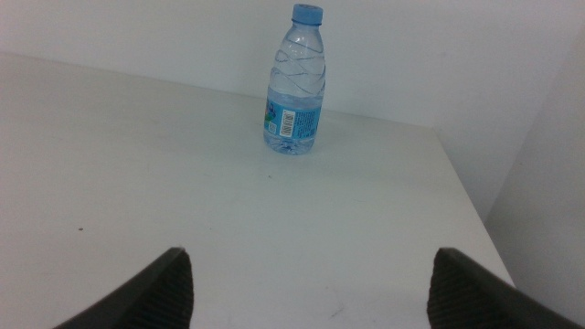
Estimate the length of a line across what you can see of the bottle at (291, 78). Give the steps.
Actual span ≈ 6.1 cm
Edge pixels: (271, 75), (324, 83)
Span in the image = √((324 − 271)² + (83 − 75)²) = 54 px
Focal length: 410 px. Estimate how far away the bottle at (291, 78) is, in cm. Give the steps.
Distance from the camera = focal length × actual span / span in the image = 410 × 6.1 / 54 = 46.3 cm
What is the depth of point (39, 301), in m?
0.27
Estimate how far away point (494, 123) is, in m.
0.65
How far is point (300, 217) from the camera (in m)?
0.40
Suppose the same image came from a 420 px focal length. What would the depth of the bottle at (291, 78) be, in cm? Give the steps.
Distance from the camera = focal length × actual span / span in the image = 420 × 6.1 / 54 = 47.4 cm
